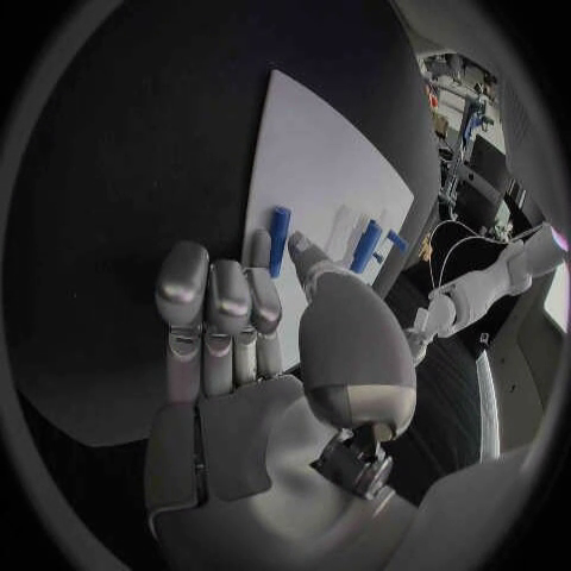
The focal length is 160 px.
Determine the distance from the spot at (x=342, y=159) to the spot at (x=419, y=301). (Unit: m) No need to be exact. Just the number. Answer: 2.58
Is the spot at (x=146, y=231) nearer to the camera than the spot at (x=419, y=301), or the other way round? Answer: spot at (x=146, y=231)
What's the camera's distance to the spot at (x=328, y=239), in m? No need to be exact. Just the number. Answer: 0.19
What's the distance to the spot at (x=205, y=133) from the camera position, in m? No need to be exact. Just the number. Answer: 0.07
